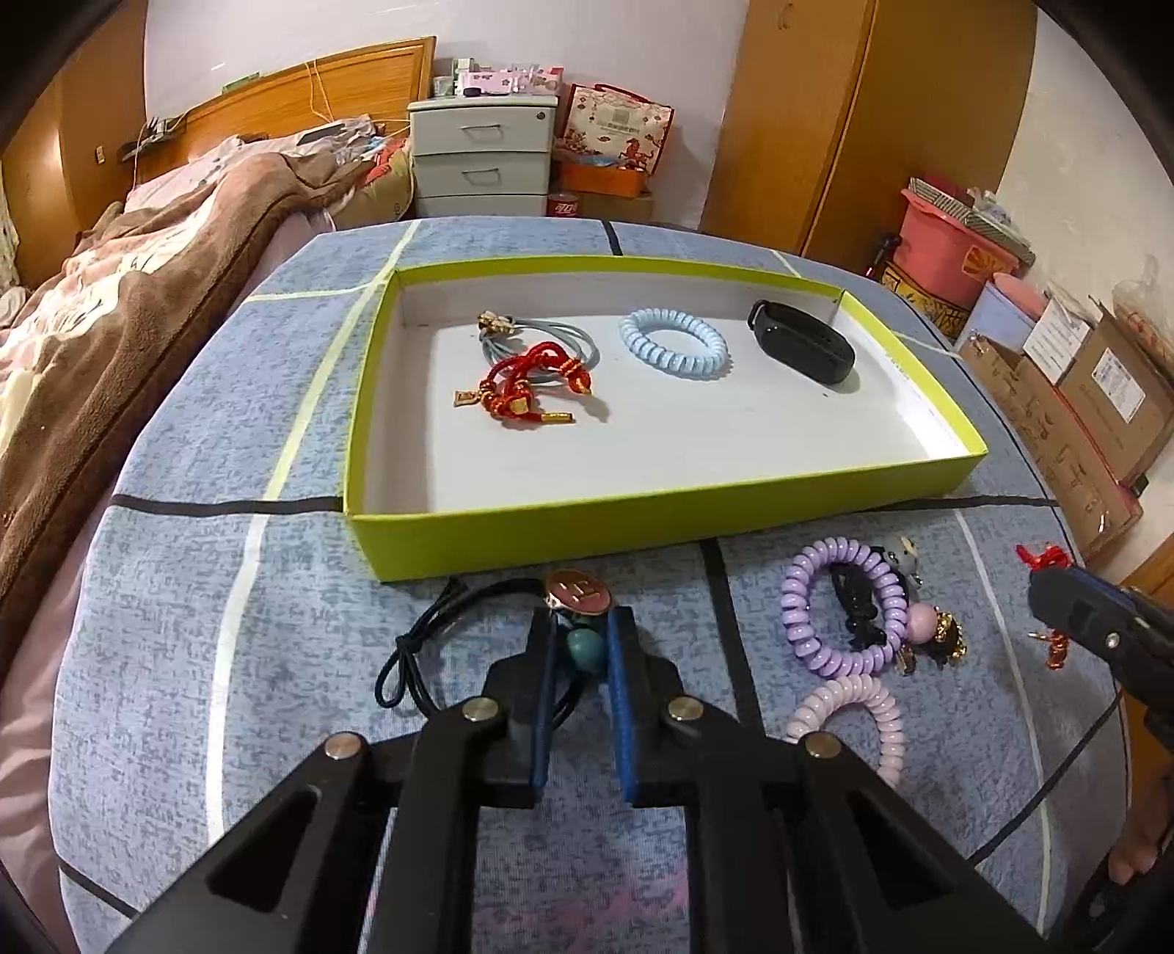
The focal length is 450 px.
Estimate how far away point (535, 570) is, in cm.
13.6
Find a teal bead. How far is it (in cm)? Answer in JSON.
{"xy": [585, 643], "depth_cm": 11.7}
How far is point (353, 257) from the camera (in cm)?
25.9
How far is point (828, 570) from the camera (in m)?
0.145
